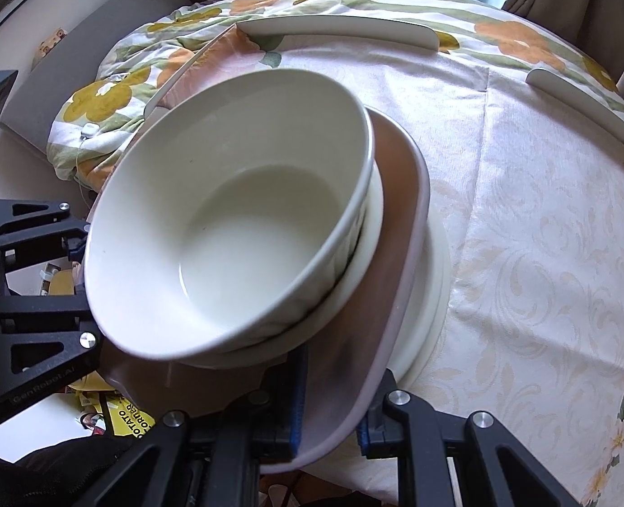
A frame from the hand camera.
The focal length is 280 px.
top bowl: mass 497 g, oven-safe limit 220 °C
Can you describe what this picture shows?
A stack of white and pinkish dishes is seen close to black gripper parts, above a pale patterned cloth with a flowered fabric behind it.

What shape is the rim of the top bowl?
The rim of the top bowl is round.

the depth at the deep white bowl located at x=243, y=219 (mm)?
115 millimetres.

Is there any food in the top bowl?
No, it's empty.

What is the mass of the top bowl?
The top bowl has a mass of 497 g.

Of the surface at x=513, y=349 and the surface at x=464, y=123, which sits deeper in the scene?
The surface at x=464, y=123.

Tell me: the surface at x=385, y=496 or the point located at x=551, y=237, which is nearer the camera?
The surface at x=385, y=496.

